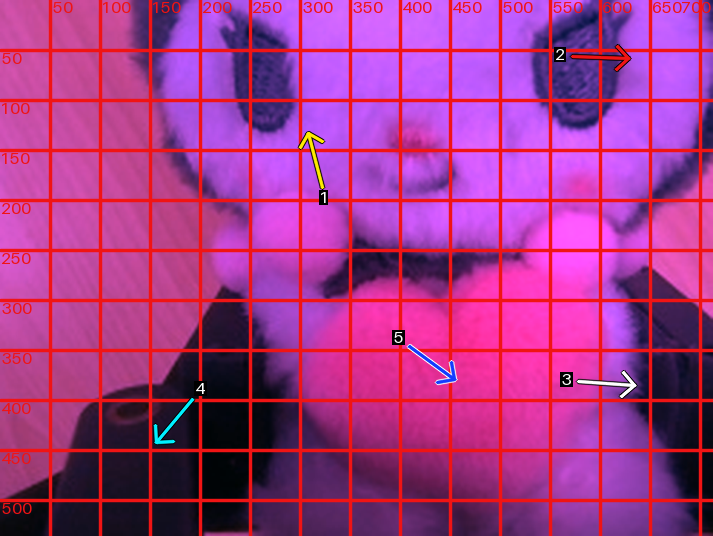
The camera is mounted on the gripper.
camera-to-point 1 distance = 6.5 centimeters
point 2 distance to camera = 6.0 centimeters
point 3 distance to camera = 7.9 centimeters
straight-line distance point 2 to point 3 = 4.1 centimeters
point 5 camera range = 6.2 centimeters
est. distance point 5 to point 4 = 3.1 centimeters
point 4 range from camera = 6.3 centimeters
